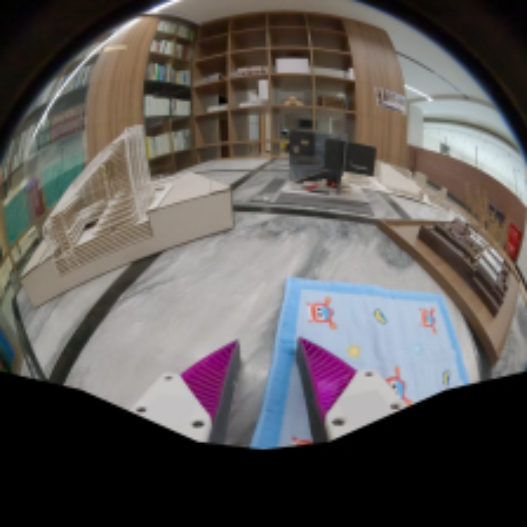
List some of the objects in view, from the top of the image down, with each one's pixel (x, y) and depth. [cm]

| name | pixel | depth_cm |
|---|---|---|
| black computer monitor | [335, 149] | 50.3 |
| black computer monitor | [361, 158] | 49.3 |
| light blue towel | [408, 337] | 18.7 |

